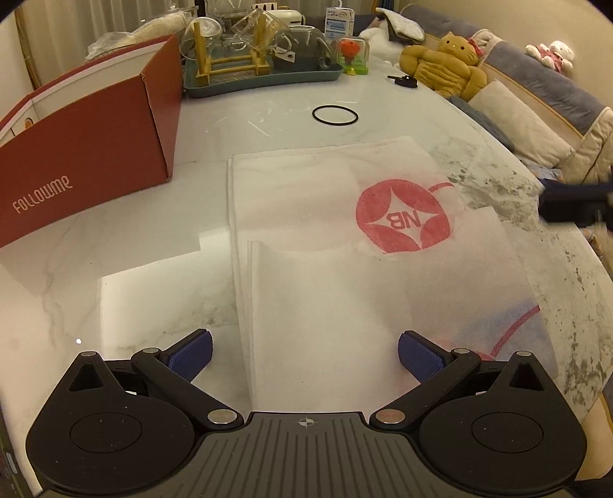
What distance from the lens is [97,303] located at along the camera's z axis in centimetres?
15.6

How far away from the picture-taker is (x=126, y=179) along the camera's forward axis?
0.665ft

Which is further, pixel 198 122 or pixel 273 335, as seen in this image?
pixel 198 122

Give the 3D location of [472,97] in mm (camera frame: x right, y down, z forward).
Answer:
(794, -798, 1026)

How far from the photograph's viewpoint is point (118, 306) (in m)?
0.156

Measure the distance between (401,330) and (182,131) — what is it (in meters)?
0.293

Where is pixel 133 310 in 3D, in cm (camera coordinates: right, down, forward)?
(-10.9, 2.9, 15.6)

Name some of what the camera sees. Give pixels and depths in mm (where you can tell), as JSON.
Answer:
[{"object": "white bag", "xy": [345, 245], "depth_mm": 189}, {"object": "red box", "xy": [88, 153], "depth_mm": 166}, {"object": "sofa", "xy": [536, 96]}, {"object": "black ring", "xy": [335, 115]}, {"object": "tray", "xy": [264, 79], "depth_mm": 334}, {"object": "marble table", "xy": [134, 238], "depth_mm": 187}]

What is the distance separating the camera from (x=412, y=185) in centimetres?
23.2

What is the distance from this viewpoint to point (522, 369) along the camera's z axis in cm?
7.0

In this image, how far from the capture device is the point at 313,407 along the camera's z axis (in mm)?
129

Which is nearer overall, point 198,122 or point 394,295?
point 394,295

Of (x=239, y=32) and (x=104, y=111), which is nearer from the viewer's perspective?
(x=104, y=111)

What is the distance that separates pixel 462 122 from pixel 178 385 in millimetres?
442

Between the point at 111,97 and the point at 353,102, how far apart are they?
0.287 metres

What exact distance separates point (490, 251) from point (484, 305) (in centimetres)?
5.2

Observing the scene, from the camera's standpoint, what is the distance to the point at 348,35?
0.433m

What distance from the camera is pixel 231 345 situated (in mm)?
149
